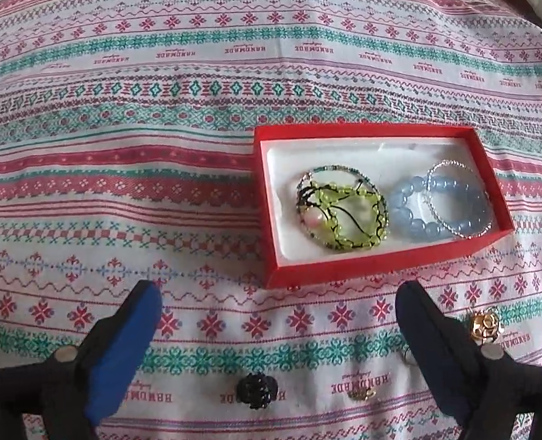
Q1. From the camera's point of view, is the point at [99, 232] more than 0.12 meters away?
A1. yes

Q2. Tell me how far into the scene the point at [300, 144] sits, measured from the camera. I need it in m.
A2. About 0.215 meters from the camera.

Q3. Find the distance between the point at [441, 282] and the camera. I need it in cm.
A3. I'd say 22.2 centimeters.

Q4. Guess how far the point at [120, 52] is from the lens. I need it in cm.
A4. About 29.0 centimeters.

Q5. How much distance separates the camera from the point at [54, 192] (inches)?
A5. Roughly 8.2 inches from the viewpoint.

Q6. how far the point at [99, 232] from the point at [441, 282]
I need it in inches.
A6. approx 9.7 inches

